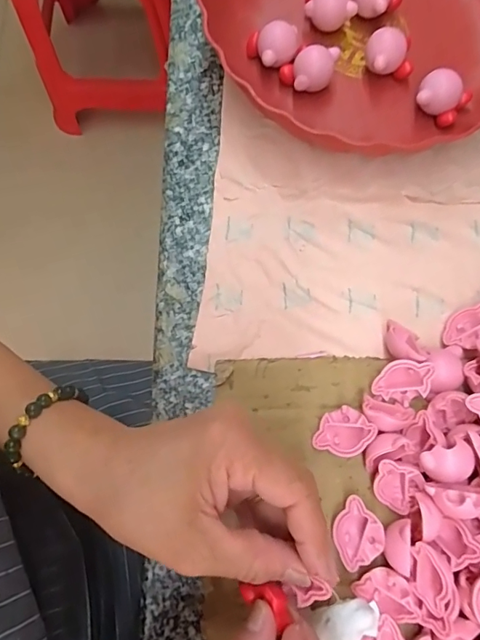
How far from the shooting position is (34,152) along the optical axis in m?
1.247

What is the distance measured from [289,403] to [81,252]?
45.36 inches

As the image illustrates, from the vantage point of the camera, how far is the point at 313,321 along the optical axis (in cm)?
30.6

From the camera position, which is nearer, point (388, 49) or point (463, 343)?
point (463, 343)

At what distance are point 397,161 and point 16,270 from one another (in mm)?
1206

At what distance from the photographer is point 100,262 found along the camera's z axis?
4.378ft

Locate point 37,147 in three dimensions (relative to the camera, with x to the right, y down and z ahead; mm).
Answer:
(-549, -468, 1245)

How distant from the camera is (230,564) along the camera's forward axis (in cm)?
20.5

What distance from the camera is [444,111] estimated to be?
1.069 feet

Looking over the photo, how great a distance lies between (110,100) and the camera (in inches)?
44.55

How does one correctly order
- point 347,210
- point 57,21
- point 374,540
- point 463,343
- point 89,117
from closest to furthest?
point 374,540 < point 463,343 < point 347,210 < point 89,117 < point 57,21

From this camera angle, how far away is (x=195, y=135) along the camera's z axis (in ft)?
1.129

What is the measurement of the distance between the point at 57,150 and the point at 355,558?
1276mm

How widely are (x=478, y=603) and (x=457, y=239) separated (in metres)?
0.221

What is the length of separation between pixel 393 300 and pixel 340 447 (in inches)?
4.18

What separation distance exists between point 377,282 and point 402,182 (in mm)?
79

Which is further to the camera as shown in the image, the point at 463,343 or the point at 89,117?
the point at 89,117

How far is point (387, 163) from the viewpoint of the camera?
332 millimetres

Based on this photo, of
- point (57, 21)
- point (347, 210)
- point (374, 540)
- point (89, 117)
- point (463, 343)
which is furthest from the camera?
point (57, 21)

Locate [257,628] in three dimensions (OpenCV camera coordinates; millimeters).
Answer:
(8, 137, 204)

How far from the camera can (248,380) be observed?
296 millimetres

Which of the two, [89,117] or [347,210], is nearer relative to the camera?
[347,210]

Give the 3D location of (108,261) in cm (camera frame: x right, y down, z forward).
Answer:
(-38.3, -17.1, 134.1)
